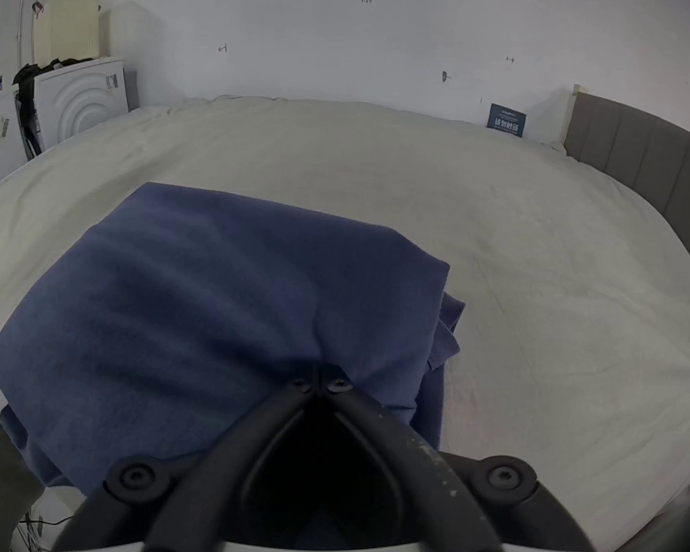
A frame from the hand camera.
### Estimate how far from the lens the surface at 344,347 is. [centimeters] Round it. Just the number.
11

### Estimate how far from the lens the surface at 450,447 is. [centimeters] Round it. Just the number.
11

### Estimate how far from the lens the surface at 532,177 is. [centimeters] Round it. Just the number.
39

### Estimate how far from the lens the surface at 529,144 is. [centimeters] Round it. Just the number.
75

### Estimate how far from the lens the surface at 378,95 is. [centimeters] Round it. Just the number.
91

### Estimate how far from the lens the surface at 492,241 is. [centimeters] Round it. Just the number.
23

